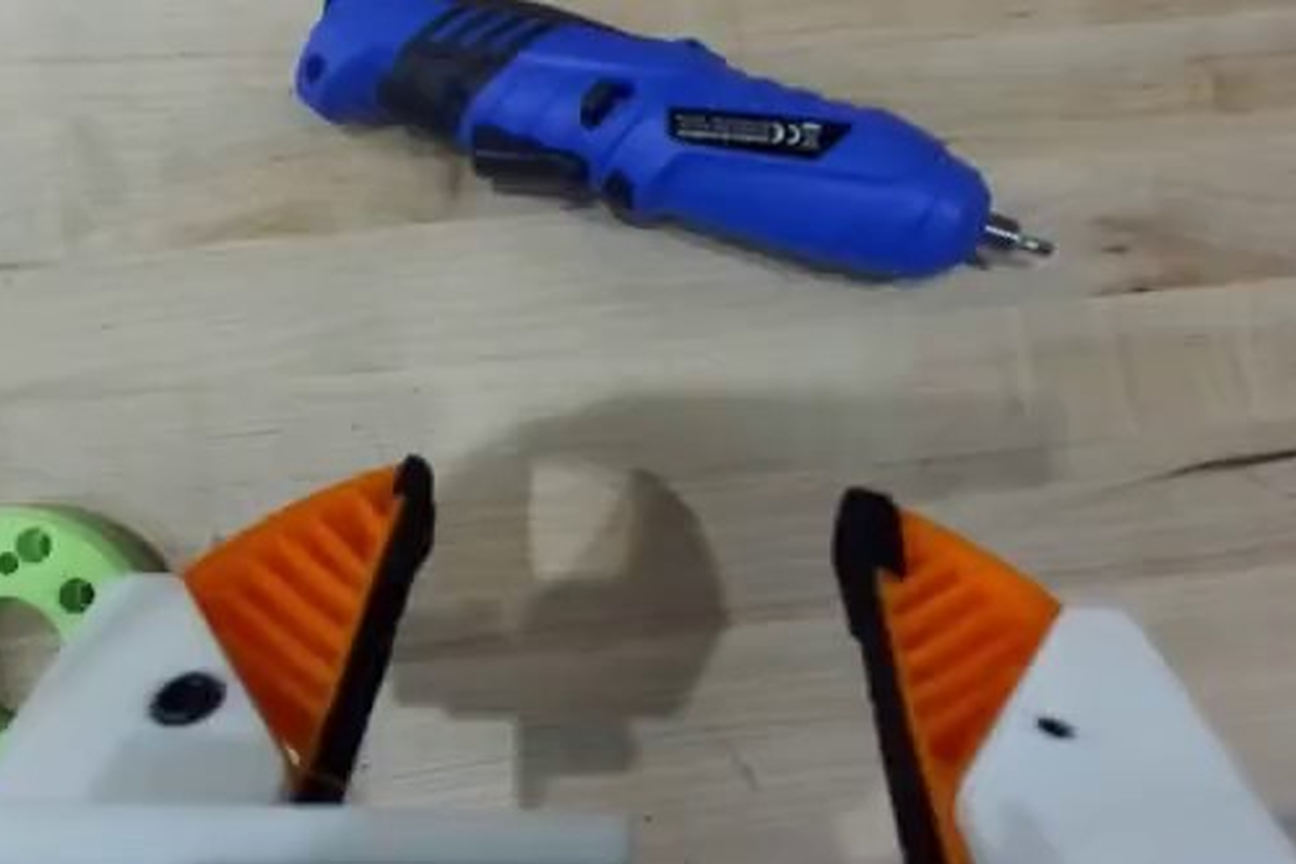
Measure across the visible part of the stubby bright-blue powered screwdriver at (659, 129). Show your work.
True size ≈ 20.1 cm
Endpoints: (307, 42), (991, 211)
Apparent size = √((991 - 307)² + (211 - 42)²) = 705 px
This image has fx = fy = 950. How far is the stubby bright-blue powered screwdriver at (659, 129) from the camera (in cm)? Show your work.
Depth = focal length · true size / apparent size = 950 · 20.1 / 705 = 27.1 cm
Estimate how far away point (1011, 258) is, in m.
0.31
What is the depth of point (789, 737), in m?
0.29
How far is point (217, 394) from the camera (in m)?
0.30
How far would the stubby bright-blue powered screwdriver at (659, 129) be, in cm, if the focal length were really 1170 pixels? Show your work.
Depth = focal length · true size / apparent size = 1170 · 20.1 / 705 = 33.4 cm
